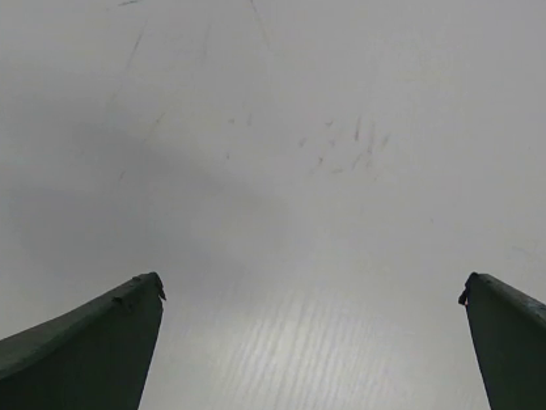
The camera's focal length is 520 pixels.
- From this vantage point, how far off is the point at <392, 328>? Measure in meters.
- Measured from the camera, the point at <392, 328> is 0.319 m away.
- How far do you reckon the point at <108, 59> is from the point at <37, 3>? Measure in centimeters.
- The actual distance between the point at <108, 59> and the point at <37, 3> is close to 4.7 cm.
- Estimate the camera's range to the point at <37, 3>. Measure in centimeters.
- From the viewpoint of this photo, the point at <37, 3> is 29.9 cm away.
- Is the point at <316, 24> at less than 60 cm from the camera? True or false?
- true
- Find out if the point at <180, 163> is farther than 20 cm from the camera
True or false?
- true
